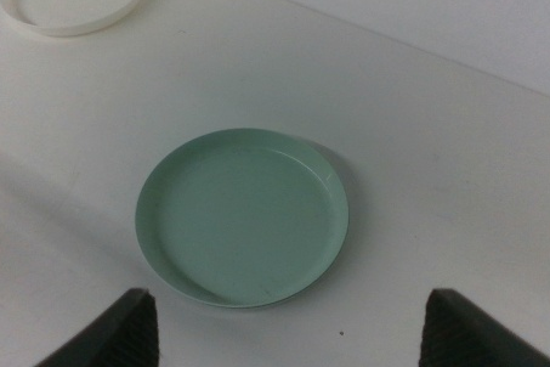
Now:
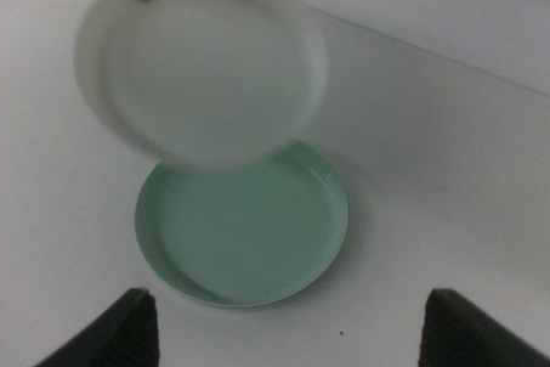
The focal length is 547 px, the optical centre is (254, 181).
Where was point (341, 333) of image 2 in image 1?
[342, 333]
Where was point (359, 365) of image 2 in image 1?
[360, 365]
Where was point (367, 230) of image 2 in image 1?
[367, 230]
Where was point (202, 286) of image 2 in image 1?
[202, 286]
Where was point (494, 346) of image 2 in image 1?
on the gripper
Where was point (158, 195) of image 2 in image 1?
[158, 195]
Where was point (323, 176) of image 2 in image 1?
[323, 177]
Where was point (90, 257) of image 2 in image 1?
[90, 257]
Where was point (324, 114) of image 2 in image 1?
[324, 115]
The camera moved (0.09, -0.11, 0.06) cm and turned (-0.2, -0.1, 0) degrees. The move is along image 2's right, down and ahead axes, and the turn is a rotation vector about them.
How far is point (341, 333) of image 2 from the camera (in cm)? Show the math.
In image 1: (342, 333)
Lens distortion: small
Corrected for the turn = (342, 333) rotated by (0.2, 0.1, 0) degrees = (343, 331)
Disparity in x = 343 - 341 = 2 px, too small to triangulate
Estimated depth ≈ 42.4 cm
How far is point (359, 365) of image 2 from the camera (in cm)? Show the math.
In image 1: (360, 365)
Lens distortion: small
Corrected for the turn = (360, 365) rotated by (0.2, 0.1, 0) degrees = (361, 363)
Disparity in x = 361 - 359 = 2 px, too small to triangulate
Estimated depth ≈ 40.8 cm
